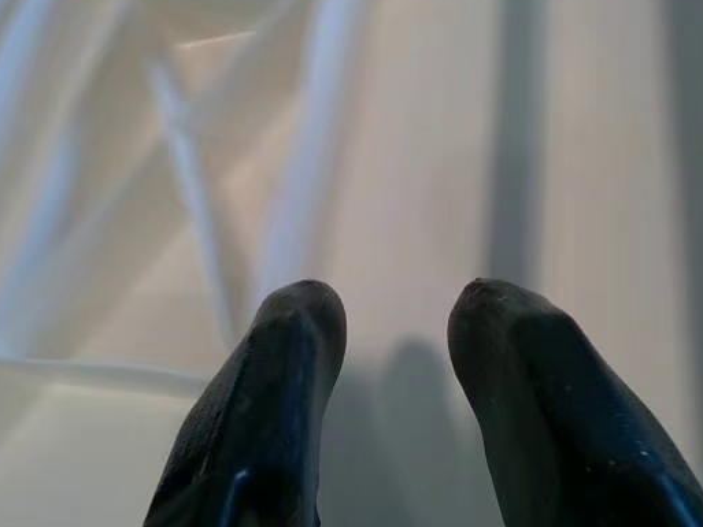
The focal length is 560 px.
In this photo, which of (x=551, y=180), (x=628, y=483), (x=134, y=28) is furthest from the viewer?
(x=134, y=28)

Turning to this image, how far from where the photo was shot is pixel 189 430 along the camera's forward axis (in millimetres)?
66

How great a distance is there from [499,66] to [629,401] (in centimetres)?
11.4

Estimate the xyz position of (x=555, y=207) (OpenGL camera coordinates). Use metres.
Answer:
(0.049, 0.013, -0.133)

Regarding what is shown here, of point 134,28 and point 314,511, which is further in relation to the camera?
point 134,28

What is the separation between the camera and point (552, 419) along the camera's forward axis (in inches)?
2.48

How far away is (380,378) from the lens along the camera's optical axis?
11.3 cm

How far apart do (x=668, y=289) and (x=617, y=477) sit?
74mm

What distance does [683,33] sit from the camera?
0.138 meters

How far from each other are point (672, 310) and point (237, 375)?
0.093 meters

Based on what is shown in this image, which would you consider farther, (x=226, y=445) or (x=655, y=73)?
(x=655, y=73)

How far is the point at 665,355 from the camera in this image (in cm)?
11.3

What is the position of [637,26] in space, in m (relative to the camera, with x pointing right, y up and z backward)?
(0.074, 0.061, -0.143)

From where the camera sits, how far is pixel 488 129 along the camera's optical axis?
0.482ft

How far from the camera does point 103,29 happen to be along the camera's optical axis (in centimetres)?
20.4

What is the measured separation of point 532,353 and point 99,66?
0.627 feet

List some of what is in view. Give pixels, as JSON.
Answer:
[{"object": "ribbed underside", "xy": [181, 170]}]

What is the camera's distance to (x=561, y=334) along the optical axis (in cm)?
7.2
